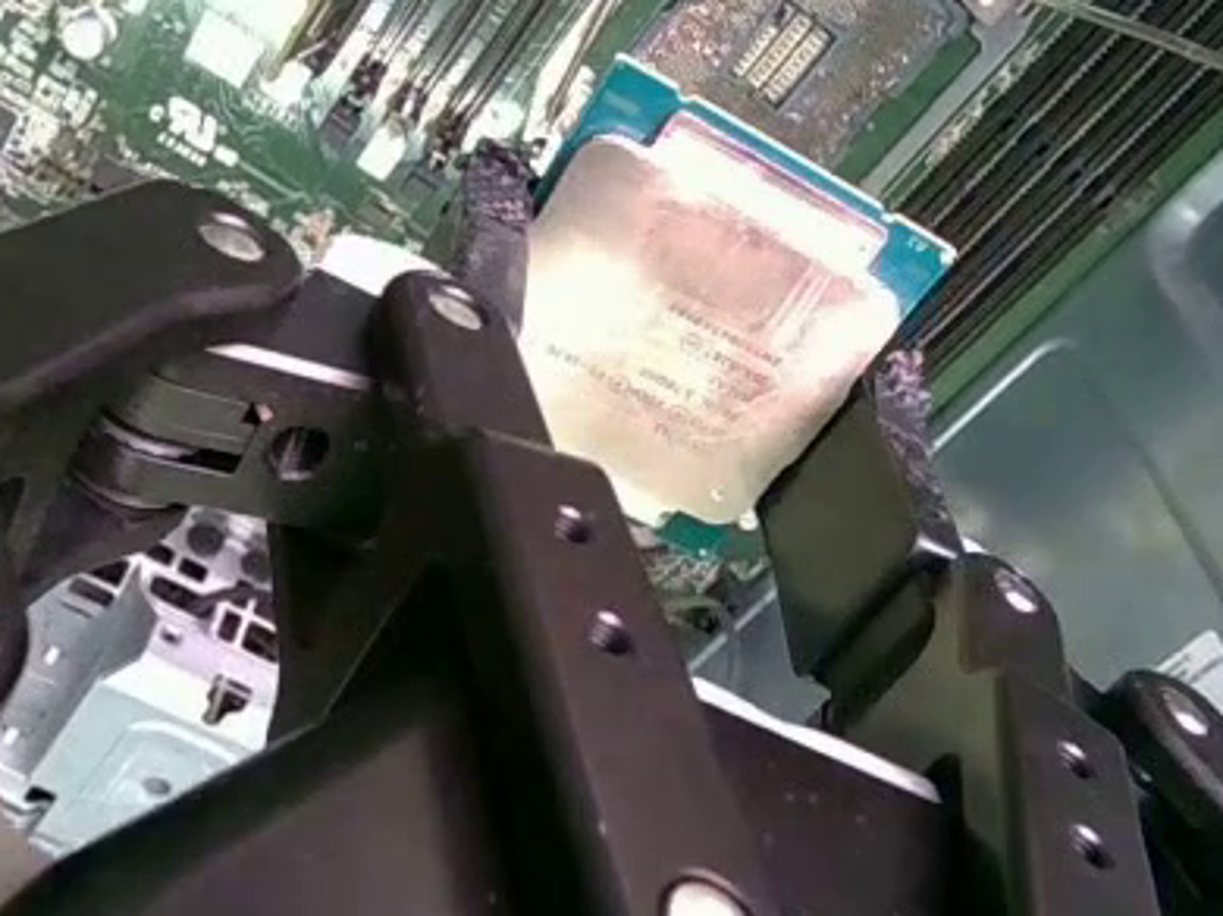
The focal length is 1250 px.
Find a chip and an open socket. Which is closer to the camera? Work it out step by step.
Chip: at (744, 274), depth ≈ 13.8 cm
Open socket: at (838, 4), depth ≈ 24.9 cm
Comparison: 13.8 < 24.9
Closer: chip
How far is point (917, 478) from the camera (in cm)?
13.7
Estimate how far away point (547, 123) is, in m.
0.265
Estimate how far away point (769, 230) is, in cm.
13.6
